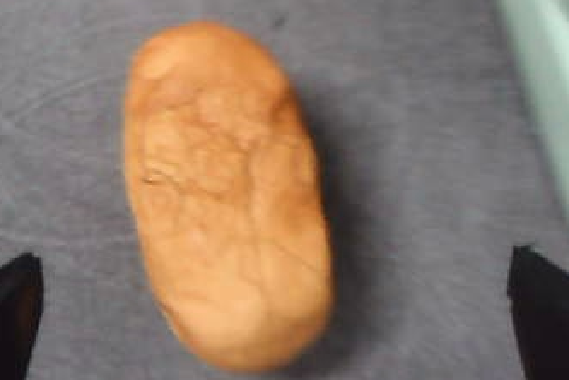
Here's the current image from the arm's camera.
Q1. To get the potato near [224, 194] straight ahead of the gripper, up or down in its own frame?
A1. Shift down.

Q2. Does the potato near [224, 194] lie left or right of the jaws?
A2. Left!

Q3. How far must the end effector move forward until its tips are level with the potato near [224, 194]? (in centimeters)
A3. Around 6.6 centimeters forward.

